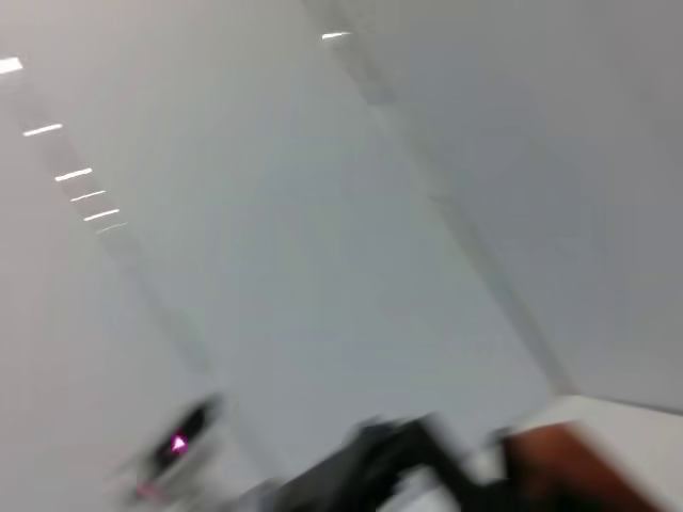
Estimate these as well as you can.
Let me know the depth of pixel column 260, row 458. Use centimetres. It's roughly 82.8 centimetres from the lens.
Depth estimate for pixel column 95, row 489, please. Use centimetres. It's roughly 78.0 centimetres from the lens.
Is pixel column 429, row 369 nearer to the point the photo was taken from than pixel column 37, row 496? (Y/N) N
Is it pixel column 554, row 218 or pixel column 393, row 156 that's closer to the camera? That's pixel column 554, row 218.
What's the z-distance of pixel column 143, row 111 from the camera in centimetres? About 81.1 centimetres from the camera.
